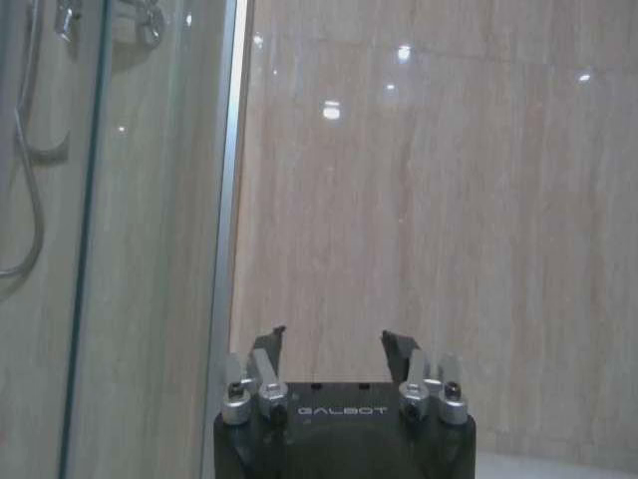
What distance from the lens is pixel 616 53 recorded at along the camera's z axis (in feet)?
2.25

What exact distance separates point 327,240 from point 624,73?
0.69 metres

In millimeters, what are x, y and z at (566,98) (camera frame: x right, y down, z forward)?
(529, -241, 681)

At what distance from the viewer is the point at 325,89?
0.68 m

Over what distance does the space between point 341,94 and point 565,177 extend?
0.48m

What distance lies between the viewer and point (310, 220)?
653 mm

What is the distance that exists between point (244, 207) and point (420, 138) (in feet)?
1.24

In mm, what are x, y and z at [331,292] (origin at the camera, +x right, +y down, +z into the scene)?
(23, 66, 633)

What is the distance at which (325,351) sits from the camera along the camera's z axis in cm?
61.8

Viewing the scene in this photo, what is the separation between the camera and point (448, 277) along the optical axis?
64.0 centimetres

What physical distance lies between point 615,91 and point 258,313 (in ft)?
2.71

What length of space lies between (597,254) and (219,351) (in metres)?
0.75

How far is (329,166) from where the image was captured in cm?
66.7

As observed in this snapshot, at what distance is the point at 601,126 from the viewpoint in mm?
673

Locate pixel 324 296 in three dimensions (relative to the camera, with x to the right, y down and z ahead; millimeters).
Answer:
(9, 71, 633)

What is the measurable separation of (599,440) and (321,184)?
63.4 centimetres

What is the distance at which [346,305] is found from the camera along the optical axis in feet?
2.07

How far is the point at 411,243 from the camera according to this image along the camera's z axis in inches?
25.50
